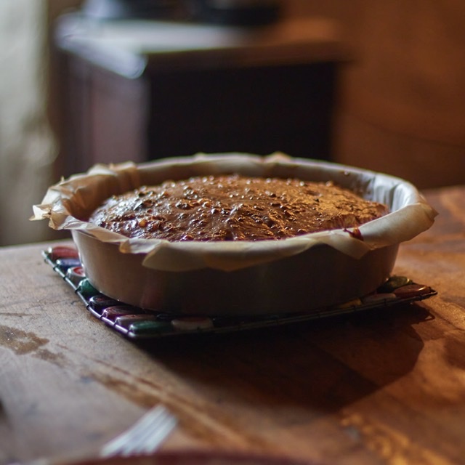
In real life, the round baking dish seen at <237, 261> is about 269 mm long.
The span of the baked cake along its longest direction is 219 mm.
The depth of the fork is 610 mm.
Between the fork seen at <142, 434> and the round baking dish seen at <237, 261>, the distance is 131 mm.
